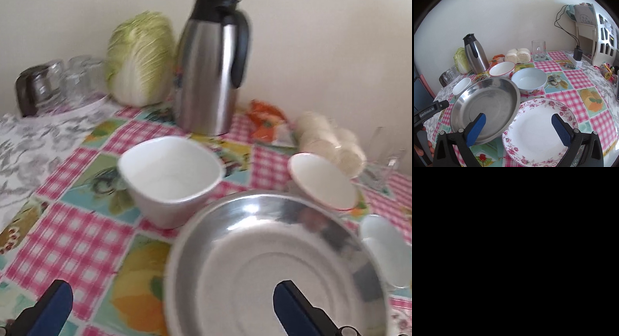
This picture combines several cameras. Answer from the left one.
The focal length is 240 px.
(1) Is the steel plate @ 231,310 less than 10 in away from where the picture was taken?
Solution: yep
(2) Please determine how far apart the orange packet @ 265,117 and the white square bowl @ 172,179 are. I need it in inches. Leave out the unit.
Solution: 9.5
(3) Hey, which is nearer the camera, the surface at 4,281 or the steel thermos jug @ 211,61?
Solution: surface at 4,281
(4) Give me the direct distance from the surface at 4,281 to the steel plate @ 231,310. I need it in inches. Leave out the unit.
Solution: 9.8
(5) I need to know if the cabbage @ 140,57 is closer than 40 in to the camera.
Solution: yep
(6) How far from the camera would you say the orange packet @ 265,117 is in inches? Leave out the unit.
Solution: 18.4
